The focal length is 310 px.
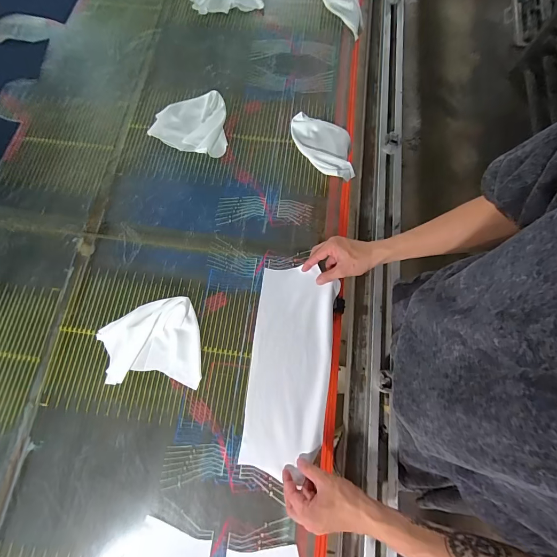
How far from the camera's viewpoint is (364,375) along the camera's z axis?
603mm

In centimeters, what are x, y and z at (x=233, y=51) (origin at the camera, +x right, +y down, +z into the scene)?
(-12.3, -60.9, 83.1)

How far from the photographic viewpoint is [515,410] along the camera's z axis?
0.818ft

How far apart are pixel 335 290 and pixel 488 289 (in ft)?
1.131

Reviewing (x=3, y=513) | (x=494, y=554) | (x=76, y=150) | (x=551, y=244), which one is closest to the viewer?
(x=551, y=244)

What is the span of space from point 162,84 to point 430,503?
103.5 cm

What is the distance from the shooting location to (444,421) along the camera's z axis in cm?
31.6

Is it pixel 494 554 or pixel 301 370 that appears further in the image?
pixel 301 370

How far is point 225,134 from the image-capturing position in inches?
29.73

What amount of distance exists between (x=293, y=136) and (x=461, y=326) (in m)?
0.598

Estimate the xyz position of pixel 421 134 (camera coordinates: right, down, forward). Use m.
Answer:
(0.772, -0.787, 1.746)

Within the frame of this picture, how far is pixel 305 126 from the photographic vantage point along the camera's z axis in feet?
2.472

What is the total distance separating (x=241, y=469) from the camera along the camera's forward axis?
551mm

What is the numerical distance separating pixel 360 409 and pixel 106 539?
481 millimetres

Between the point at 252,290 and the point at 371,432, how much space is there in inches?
13.16

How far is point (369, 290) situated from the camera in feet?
2.143

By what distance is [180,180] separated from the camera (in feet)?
2.298

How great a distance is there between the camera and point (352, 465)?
1.781ft

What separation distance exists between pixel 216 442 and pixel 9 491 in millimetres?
368

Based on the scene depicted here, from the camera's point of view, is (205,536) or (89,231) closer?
(205,536)

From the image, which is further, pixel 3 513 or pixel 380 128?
pixel 380 128

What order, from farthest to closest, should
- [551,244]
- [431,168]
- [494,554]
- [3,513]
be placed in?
1. [431,168]
2. [3,513]
3. [494,554]
4. [551,244]

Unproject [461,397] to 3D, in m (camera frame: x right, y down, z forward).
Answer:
(0.174, 0.114, 0.311)
